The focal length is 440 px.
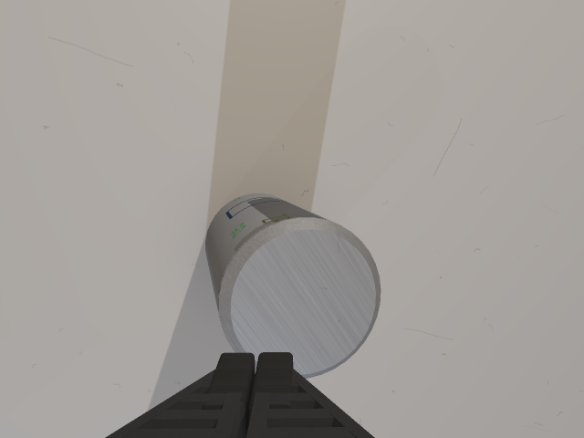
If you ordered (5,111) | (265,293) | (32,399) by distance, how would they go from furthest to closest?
1. (32,399)
2. (5,111)
3. (265,293)

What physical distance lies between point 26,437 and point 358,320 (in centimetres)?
23.1

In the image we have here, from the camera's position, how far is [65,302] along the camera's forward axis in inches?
10.44

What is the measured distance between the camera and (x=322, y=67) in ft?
0.925

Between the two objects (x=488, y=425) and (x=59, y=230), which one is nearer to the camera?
(x=59, y=230)

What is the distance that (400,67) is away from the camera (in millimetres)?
294

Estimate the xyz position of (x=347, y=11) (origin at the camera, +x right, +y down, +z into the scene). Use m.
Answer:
(0.035, -0.132, 0.281)

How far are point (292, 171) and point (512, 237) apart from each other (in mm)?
178

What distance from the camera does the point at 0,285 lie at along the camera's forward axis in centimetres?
25.6

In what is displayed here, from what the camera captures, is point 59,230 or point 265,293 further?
point 59,230

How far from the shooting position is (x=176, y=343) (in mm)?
284

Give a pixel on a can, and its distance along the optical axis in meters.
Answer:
(291, 283), 0.168 meters

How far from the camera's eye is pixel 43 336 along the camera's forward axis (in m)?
0.265

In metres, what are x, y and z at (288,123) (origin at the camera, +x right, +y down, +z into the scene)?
(-0.002, -0.061, 0.282)

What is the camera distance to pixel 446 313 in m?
0.329

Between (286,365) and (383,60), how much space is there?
9.64 inches

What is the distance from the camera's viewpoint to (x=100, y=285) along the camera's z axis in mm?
269
